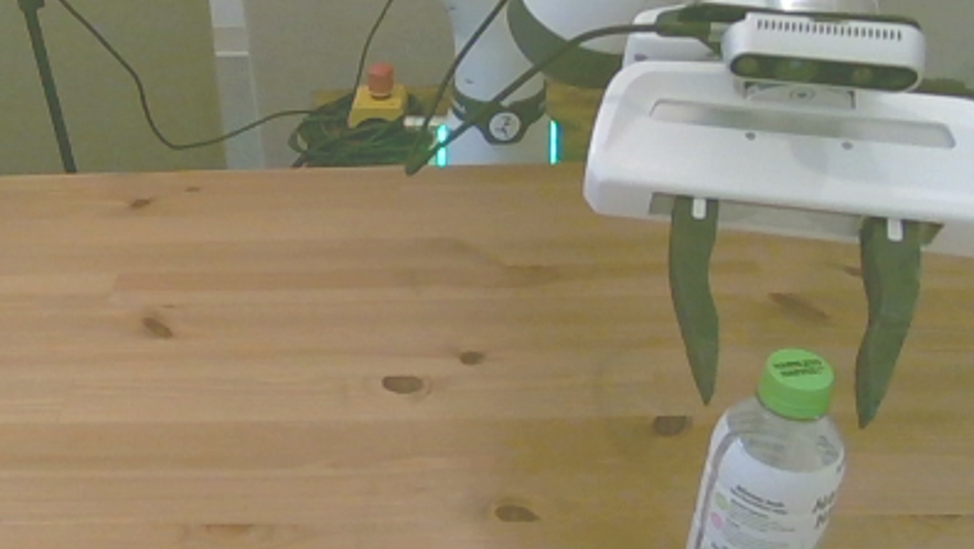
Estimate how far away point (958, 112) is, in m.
0.462
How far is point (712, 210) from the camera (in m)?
0.461
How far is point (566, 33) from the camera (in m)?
0.573
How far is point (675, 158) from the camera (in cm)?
47.0
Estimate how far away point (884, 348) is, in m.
0.416
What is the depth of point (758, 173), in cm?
45.9
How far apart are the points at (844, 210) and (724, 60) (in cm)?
9.5
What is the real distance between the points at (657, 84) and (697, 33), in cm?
3.3
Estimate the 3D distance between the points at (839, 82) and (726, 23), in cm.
6.1
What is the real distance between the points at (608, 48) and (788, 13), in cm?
11.4
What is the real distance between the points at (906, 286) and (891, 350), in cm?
3.4
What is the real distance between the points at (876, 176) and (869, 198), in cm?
1.3
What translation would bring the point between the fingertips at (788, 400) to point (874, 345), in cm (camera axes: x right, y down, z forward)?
3.6, -2.4, -0.4
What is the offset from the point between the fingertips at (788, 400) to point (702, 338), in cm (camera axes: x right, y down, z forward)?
-3.5, -2.6, 0.8
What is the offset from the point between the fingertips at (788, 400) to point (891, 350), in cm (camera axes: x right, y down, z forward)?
4.2, -2.2, -0.6
